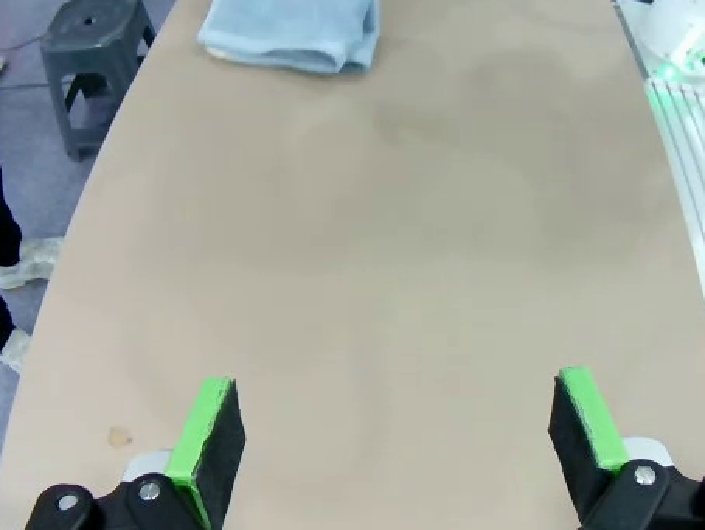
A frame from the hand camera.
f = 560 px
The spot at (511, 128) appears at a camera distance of 55 centimetres.
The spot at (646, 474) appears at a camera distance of 9 centimetres.
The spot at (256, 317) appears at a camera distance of 44 centimetres.
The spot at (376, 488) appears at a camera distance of 38 centimetres.
